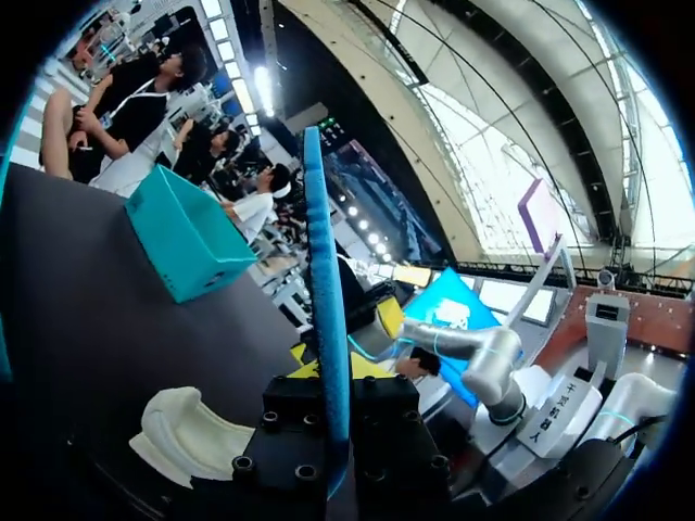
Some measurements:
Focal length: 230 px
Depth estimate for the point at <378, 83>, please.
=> roughly 4.33 meters
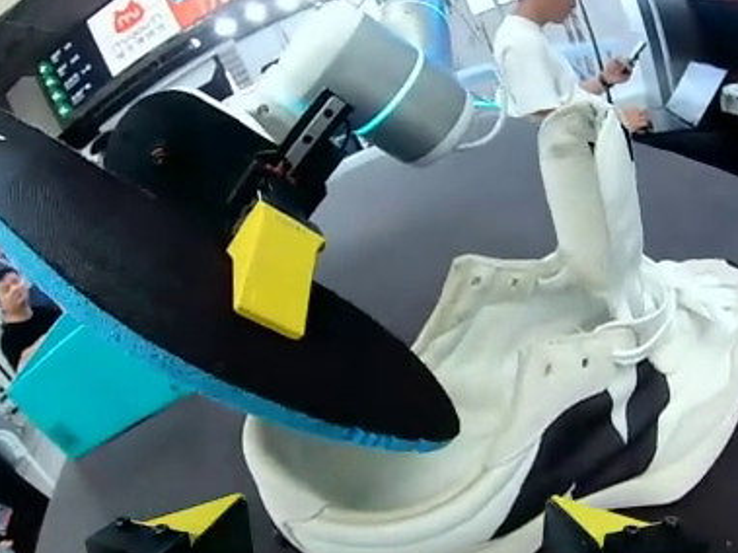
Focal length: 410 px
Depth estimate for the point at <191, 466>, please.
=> roughly 0.32 meters
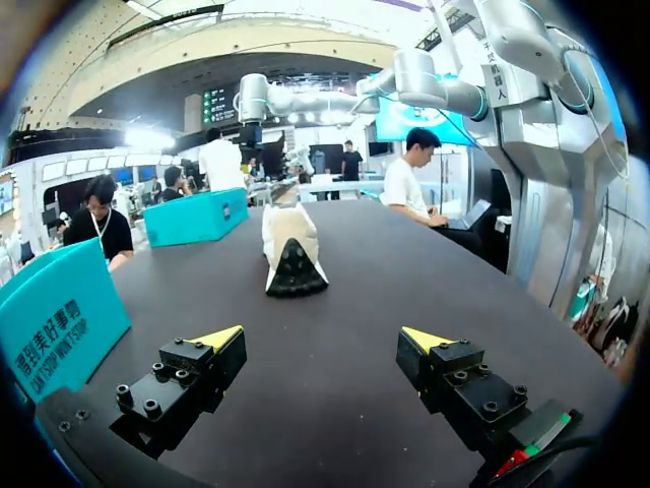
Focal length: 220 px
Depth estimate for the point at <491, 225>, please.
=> roughly 1.58 meters
